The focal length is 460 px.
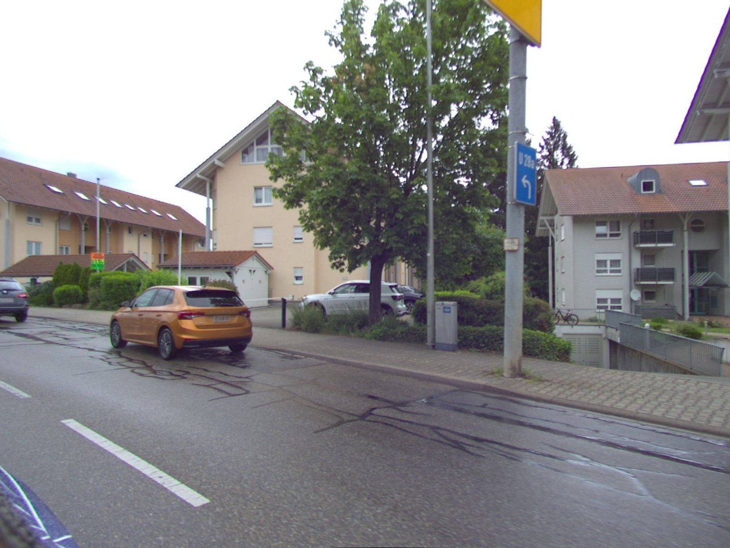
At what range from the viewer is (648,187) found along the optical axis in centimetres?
3702

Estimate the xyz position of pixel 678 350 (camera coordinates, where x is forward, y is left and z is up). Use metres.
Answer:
(15.59, -11.08, -2.62)

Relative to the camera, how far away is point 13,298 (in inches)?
665

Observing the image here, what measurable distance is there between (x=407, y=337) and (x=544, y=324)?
3.44 meters

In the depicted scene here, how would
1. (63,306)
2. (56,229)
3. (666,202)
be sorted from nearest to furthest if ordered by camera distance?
(63,306), (666,202), (56,229)

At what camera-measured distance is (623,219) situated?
34.2 metres

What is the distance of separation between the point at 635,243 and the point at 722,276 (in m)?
7.33

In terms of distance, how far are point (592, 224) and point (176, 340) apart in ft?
112

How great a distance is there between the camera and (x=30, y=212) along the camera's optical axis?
133ft

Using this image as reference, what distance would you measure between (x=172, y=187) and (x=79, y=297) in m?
9.17

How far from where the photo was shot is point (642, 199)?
3446 cm

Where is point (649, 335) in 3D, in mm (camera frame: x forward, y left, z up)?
(18322, -11789, -2481)

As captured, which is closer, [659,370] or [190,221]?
[659,370]

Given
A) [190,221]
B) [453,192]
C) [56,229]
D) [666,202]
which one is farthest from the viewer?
[190,221]

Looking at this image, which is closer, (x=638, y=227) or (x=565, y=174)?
(x=638, y=227)

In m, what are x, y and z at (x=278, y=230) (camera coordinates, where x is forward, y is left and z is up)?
(31.34, 5.90, 2.87)

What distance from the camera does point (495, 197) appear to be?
11352 mm

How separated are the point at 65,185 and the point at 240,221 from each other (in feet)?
94.8

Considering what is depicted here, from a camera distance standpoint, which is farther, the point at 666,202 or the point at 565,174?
the point at 565,174

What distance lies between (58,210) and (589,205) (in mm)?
45338

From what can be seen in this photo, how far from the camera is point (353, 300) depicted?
16.7 m

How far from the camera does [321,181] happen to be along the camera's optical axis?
11374mm

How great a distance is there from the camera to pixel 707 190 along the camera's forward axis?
1343 inches
